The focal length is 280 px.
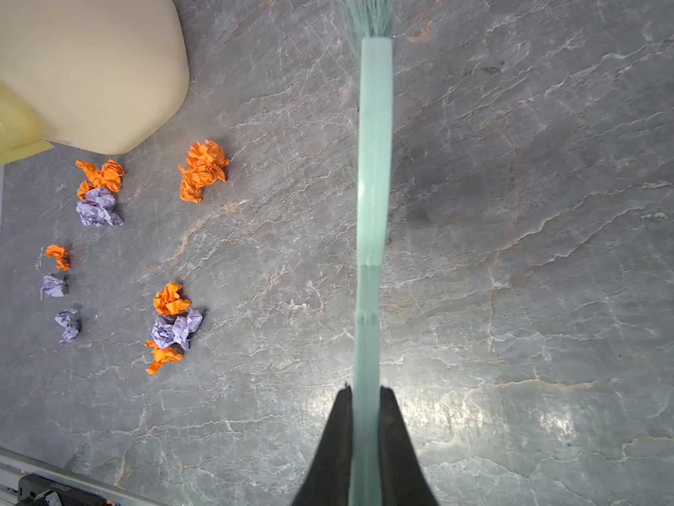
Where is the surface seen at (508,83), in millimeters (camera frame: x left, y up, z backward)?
(-126, 117, -193)

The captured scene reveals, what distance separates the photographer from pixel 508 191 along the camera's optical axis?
0.19 m

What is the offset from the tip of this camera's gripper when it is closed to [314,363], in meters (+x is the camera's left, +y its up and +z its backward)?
(0.026, -0.044, -0.163)

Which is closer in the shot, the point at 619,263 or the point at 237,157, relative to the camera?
the point at 619,263

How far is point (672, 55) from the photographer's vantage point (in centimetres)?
15.1

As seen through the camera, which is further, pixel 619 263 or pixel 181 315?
pixel 181 315

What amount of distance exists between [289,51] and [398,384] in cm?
31.2

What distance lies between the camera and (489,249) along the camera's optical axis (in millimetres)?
196

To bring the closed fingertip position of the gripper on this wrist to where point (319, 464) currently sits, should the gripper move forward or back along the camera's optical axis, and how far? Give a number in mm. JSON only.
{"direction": "back", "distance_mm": 28}

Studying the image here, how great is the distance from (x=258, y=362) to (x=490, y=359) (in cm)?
20.9

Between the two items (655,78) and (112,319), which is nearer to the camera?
(655,78)

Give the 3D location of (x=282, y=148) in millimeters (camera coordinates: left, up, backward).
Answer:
(53, 98, -287)

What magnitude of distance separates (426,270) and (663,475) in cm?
17.2

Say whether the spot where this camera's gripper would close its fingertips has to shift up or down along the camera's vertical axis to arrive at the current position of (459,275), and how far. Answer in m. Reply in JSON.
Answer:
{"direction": "up", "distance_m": 0.032}

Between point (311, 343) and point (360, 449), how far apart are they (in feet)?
0.64

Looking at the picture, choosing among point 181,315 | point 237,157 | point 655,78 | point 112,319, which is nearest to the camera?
point 655,78

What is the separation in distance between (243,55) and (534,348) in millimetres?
380

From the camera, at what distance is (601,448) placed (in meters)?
0.16

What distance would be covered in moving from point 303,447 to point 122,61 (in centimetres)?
38.7

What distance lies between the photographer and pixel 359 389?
0.08m

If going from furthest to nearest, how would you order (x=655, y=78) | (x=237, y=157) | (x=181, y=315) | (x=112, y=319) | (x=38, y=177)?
1. (x=38, y=177)
2. (x=112, y=319)
3. (x=181, y=315)
4. (x=237, y=157)
5. (x=655, y=78)

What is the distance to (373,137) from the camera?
82mm

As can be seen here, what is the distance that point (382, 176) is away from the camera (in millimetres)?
84

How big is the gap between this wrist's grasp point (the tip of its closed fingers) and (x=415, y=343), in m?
0.14

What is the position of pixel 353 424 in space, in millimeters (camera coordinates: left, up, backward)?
(-5, -43, -77)

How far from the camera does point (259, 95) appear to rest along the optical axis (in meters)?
0.30

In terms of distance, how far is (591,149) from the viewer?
169 millimetres
